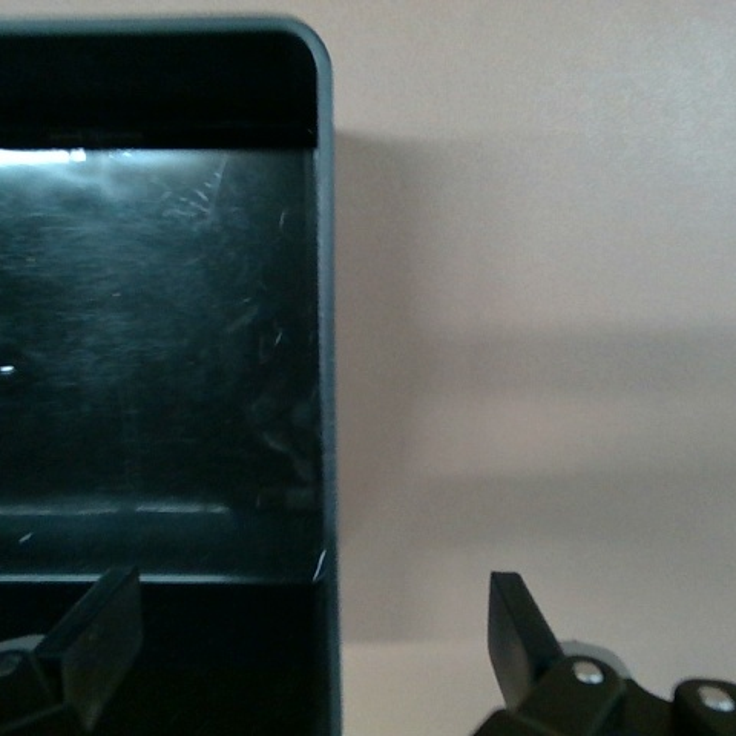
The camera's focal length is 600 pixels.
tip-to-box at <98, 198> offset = Left 104 millimetres / up 124 millimetres / forward 115 millimetres
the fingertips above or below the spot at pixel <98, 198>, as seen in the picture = Below
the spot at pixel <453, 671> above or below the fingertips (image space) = Below
